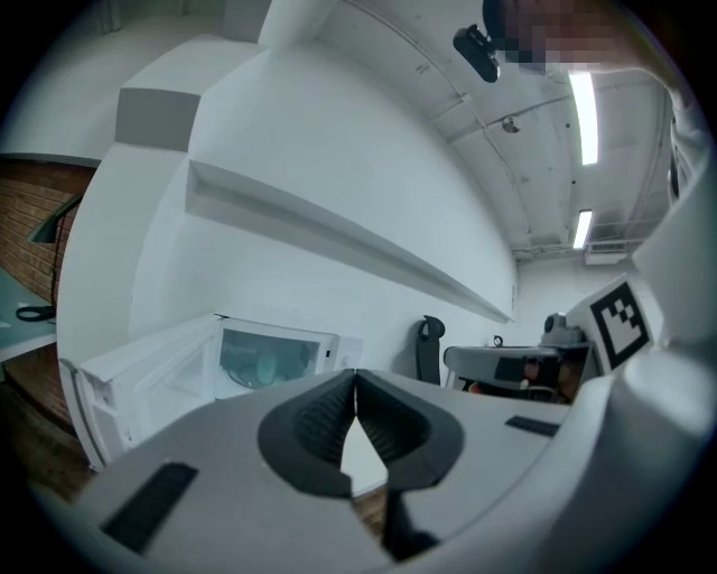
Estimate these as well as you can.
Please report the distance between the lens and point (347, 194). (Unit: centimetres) 69.9 cm
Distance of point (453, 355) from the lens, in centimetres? 14.7 cm
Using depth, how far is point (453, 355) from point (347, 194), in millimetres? 747 mm
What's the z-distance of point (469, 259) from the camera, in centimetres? 142.7 cm
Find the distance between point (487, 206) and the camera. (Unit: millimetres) 1994 mm
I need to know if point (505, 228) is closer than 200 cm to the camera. No
